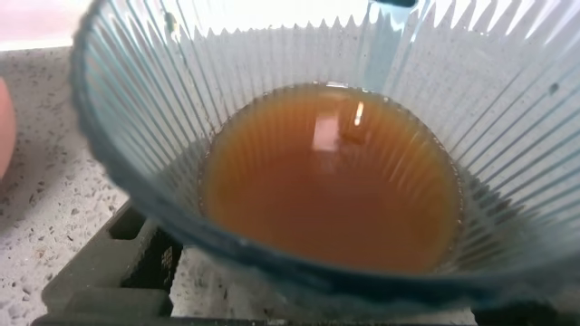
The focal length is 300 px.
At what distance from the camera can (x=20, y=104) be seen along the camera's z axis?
0.598 feet

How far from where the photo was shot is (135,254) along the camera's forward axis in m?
0.072

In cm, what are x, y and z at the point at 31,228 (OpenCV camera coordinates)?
(-12.0, 2.9, 13.7)

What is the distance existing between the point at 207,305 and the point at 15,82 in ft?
0.664

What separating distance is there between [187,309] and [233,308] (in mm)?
18

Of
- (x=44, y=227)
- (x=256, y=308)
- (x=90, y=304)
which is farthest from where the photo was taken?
(x=44, y=227)

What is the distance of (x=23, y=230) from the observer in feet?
0.446

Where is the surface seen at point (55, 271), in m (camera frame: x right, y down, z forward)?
(-0.100, 0.045, 0.126)

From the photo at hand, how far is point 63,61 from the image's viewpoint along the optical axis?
0.677ft

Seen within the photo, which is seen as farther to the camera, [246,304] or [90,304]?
[246,304]

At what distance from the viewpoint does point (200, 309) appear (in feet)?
0.370

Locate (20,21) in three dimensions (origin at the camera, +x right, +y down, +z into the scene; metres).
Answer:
(-0.184, -0.100, 0.201)

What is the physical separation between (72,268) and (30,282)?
3.34 inches

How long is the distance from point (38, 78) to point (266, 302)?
0.694ft

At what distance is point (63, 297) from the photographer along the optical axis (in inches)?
2.44

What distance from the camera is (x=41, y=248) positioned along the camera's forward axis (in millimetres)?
131

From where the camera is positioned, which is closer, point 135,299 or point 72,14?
point 135,299

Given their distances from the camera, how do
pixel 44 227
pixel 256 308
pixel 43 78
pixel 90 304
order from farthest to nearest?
pixel 43 78
pixel 44 227
pixel 256 308
pixel 90 304

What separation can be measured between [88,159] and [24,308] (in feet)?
0.241

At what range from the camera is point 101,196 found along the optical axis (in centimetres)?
14.6

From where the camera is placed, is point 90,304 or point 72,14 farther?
point 72,14

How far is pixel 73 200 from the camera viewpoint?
0.145 metres

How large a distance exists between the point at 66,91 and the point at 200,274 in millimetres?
158
